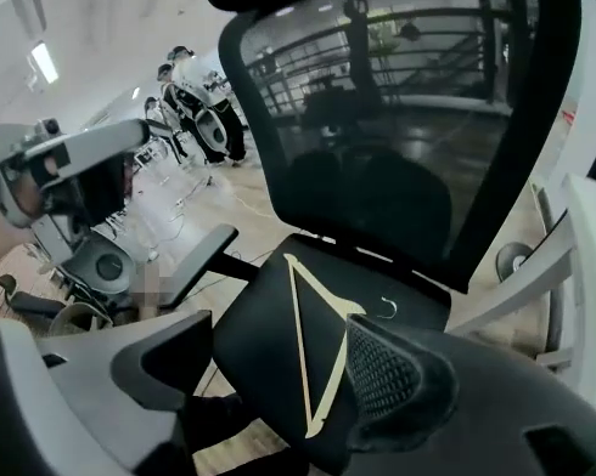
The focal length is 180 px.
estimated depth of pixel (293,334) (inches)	15.8
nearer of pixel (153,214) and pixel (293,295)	pixel (293,295)
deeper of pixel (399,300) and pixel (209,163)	pixel (209,163)
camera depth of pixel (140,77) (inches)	108.5
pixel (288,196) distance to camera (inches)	16.4
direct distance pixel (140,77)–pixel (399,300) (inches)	255.3
